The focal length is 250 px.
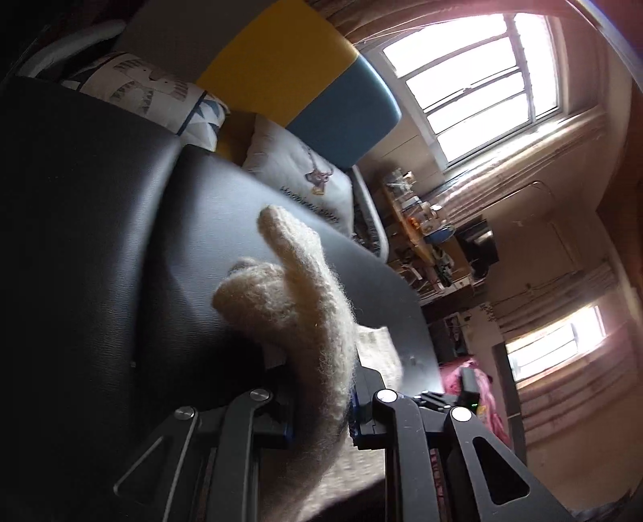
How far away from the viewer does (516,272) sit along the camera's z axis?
2.355m

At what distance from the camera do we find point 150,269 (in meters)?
0.205

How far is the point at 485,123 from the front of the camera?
46.37 inches

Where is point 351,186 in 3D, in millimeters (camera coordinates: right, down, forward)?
(136, -416, 1021)

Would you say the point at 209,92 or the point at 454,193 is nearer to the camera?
the point at 209,92

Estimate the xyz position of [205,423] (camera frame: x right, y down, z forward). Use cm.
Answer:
(-3.8, 4.7, 6.5)

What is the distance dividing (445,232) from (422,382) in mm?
1697

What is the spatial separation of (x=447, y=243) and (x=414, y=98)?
4.919 feet

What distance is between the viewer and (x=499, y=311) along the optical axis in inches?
96.52

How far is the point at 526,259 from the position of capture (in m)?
2.260

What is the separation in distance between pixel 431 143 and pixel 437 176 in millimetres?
309

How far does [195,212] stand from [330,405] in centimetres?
28.7

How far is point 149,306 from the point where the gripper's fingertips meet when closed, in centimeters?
17.1

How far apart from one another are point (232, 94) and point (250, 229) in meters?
0.644

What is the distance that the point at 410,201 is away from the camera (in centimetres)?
135.4

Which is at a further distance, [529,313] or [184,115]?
[529,313]

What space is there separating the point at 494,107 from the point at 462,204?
797 mm

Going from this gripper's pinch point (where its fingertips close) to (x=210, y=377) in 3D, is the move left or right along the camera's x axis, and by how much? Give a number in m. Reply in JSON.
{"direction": "left", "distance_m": 0.107}

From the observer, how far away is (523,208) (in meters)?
1.967

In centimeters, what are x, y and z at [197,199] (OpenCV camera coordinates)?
(-16.3, -10.9, 28.7)

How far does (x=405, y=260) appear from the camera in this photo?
1496 millimetres

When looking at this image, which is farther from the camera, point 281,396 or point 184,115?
point 184,115

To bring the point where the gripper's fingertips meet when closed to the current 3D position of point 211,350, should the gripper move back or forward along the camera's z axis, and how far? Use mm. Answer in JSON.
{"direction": "forward", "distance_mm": 93}

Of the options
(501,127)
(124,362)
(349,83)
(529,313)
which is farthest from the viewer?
(529,313)

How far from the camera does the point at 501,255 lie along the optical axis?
8.178 feet

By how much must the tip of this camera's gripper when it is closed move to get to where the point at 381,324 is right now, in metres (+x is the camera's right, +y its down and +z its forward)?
(0.140, 0.066, 0.425)

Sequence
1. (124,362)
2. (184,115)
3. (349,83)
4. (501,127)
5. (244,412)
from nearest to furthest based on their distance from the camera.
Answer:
(244,412) → (124,362) → (184,115) → (349,83) → (501,127)
